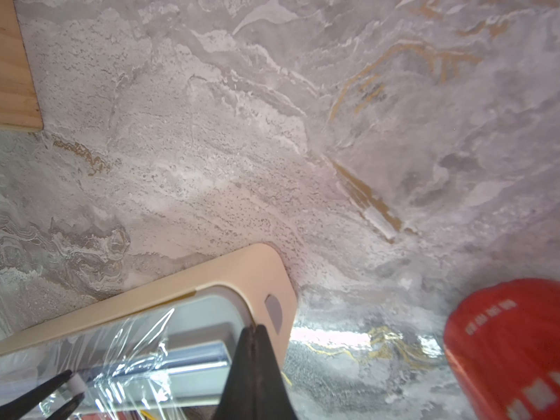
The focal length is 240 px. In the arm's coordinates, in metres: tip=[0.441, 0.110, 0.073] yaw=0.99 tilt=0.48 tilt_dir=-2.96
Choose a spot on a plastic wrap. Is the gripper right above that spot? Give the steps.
Plastic wrap: pixel (137, 363)
Where the gripper would land: (270, 304)
Error right in the image ≈ -0.060 m
Error up in the image ≈ -0.026 m
Image right, in the arm's axes = (cos(yaw), sin(yaw)) = (cos(0.99), sin(0.99)) = (0.549, 0.836)
Image up, in the arm's axes = (-sin(yaw), cos(yaw)) = (-0.836, 0.549)
Move = error right × image right + error up × image up = -0.060 × (0.549, 0.836) + (-0.026) × (-0.836, 0.549) = (-0.011, -0.064) m
Goal = tip + move = (0.441, 0.110) + (-0.011, -0.064) = (0.430, 0.046) m
Distance to move = √((-0.011)² + (-0.064)²) = 0.065 m
Lined up (within 0.02 m)? 0.065 ≥ 0.02, so no
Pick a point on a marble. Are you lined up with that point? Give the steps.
Marble: pixel (363, 134)
Where the gripper would land: (270, 304)
Error right in the image ≈ 0.042 m
Error up in the image ≈ 0.082 m
Image right, in the arm's axes = (cos(yaw), sin(yaw)) = (cos(0.99), sin(0.99)) = (0.549, 0.836)
Image up, in the arm's axes = (-sin(yaw), cos(yaw)) = (-0.836, 0.549)
Move = error right × image right + error up × image up = 0.042 × (0.549, 0.836) + 0.082 × (-0.836, 0.549) = (-0.045, 0.080) m
Goal = tip + move = (0.441, 0.110) + (-0.045, 0.080) = (0.396, 0.190) m
Distance to move = √((-0.045)² + 0.080²) = 0.092 m
Lined up (within 0.02 m)? 0.092 ≥ 0.02, so no
